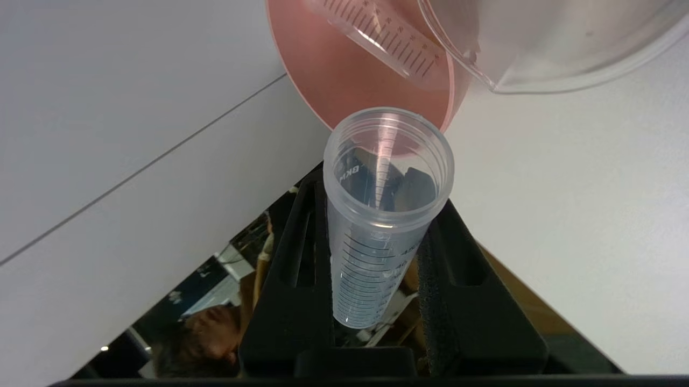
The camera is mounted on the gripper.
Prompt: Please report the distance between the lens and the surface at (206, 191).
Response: Somewhere near 50.8 cm.

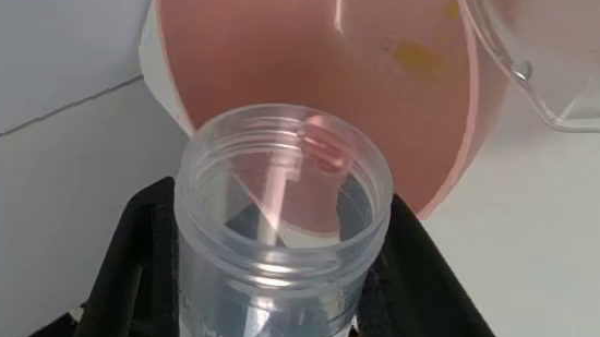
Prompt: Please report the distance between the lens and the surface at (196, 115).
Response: Somewhere near 32.0 cm.

